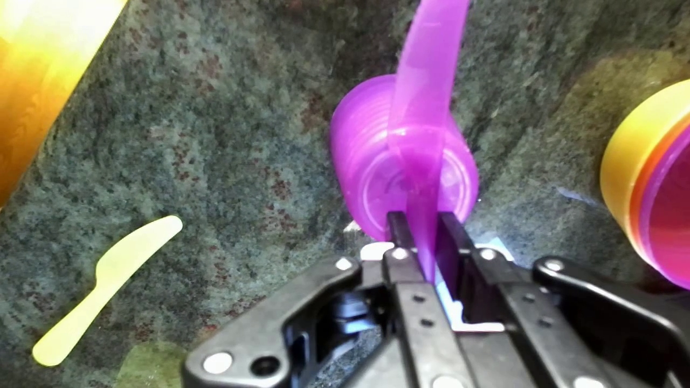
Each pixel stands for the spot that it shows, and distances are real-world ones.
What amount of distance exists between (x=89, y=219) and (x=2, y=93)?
0.087 m

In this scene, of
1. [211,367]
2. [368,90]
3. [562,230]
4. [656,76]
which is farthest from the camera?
[562,230]

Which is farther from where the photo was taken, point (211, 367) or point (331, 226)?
point (331, 226)

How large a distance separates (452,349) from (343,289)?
0.043 metres

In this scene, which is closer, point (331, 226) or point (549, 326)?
point (549, 326)

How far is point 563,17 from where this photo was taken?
0.711 feet

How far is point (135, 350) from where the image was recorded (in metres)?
0.310

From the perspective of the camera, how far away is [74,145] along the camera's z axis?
0.792ft

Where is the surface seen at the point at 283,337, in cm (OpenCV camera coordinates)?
(-1.5, 3.3, 9.2)

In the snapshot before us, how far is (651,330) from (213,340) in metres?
0.104

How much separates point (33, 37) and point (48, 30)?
1.0cm

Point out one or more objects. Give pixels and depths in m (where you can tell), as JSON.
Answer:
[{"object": "upside-down purple cup", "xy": [357, 157], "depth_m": 0.166}, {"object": "purple knife", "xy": [426, 105]}, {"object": "counter", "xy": [242, 135], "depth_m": 0.241}, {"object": "green knife", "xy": [110, 286], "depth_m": 0.281}]

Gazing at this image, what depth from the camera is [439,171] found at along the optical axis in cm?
15.4

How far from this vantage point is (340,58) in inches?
8.80

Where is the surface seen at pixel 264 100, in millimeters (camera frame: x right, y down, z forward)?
(-49, -56, 232)

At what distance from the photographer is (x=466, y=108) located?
0.237 metres

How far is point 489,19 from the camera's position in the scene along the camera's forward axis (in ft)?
0.710

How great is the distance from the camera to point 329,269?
0.385ft
